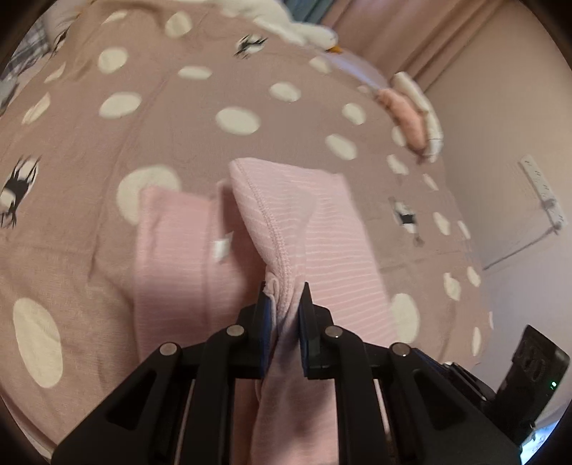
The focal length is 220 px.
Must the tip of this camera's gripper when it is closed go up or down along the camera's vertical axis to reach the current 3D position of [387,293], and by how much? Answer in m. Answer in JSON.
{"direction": "down", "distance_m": 0.042}

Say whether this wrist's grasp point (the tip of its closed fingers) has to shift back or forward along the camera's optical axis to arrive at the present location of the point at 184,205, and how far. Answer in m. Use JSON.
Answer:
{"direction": "forward", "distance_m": 0.029}

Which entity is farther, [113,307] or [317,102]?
[317,102]

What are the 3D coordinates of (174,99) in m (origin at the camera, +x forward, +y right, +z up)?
(0.265, -0.177, 0.211)

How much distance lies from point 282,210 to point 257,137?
0.695ft

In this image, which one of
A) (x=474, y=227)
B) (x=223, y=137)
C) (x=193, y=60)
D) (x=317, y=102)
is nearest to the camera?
(x=223, y=137)

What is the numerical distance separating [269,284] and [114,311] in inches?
4.91

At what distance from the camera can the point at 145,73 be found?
265 millimetres

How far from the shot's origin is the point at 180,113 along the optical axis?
10.00 inches

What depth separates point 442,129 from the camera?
1089 millimetres

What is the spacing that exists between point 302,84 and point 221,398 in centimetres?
57.6

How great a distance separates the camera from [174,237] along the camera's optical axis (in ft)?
0.470

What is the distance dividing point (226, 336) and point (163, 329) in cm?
7.0

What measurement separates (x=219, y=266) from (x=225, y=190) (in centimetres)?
6.6

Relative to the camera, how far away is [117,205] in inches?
6.20

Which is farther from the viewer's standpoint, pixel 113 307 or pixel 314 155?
pixel 314 155

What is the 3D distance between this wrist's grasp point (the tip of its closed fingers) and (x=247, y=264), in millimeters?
37

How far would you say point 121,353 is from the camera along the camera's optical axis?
105 mm

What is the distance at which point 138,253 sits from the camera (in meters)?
0.121

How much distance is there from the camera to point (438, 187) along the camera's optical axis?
1.969 feet

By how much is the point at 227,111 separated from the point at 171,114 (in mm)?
93

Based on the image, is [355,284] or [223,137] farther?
[223,137]

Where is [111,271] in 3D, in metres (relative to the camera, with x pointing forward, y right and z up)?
(0.131, -0.139, -0.030)

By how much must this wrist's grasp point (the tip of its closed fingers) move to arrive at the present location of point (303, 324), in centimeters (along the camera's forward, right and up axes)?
(-5.0, 0.7, -0.1)

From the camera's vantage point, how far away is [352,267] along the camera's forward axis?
163 millimetres

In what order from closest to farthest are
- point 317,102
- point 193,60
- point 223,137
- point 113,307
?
point 113,307, point 223,137, point 193,60, point 317,102

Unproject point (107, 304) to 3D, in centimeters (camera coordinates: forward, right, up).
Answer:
(11.6, -13.4, -5.2)
